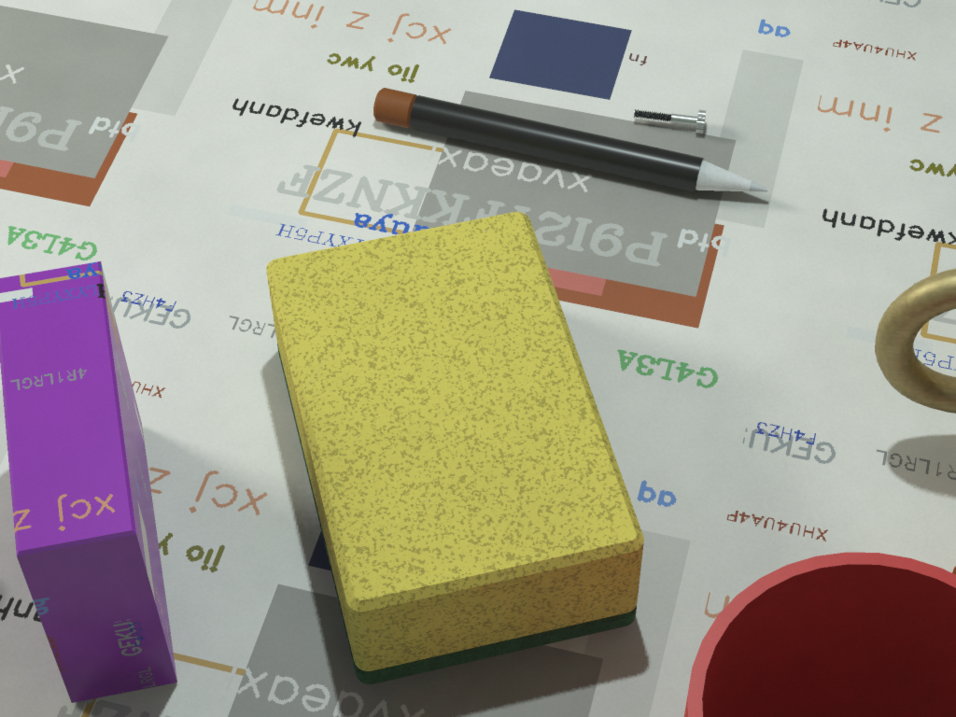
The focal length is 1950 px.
the bolt near (x=675, y=119) vs the sponge near (x=453, y=447) closest: the sponge
the box near (x=82, y=484) z distance from camera: 44.8 centimetres
the pen near (x=555, y=143) z distance from camera: 59.8 centimetres
